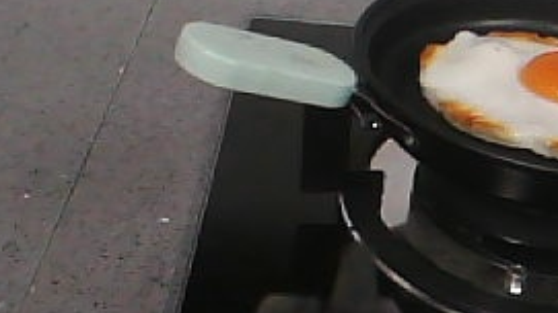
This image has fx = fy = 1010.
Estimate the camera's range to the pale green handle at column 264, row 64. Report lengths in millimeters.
327mm
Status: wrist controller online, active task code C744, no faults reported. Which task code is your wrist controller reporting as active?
The active task code is C744.
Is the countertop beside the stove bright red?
No, it's speckled grey.
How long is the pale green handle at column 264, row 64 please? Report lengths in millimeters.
64mm
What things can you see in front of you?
I can see a black pan with a pale handle, a fried egg, a black stove and a speckled grey countertop.
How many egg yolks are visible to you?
There is one egg yolk visible.
